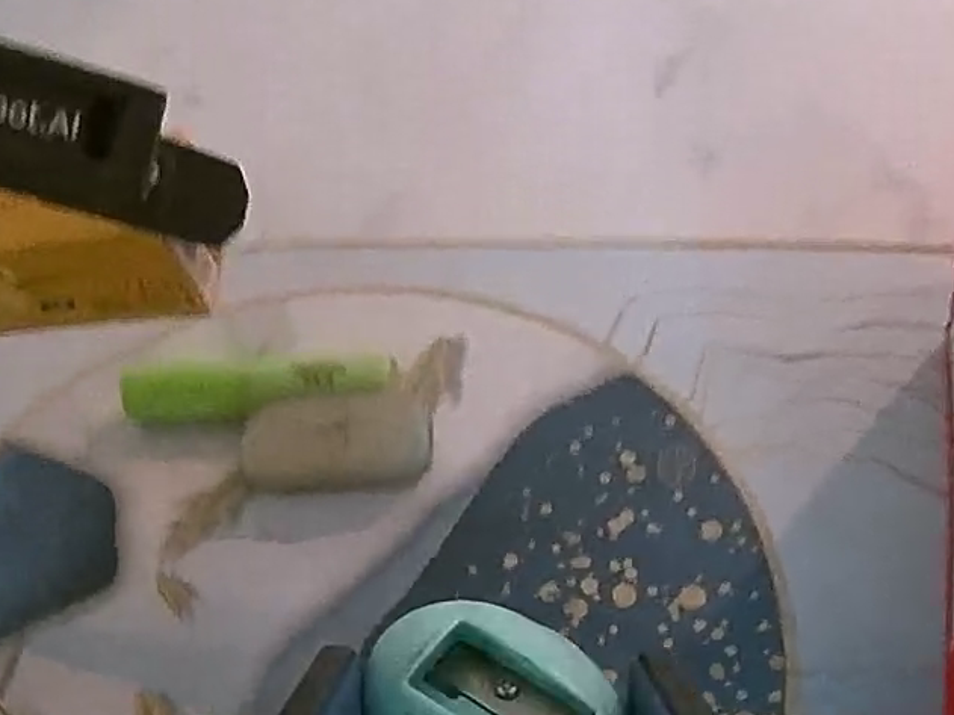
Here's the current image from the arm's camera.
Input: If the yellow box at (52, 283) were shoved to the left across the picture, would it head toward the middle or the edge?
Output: the edge
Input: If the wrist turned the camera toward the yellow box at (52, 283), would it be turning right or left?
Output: left
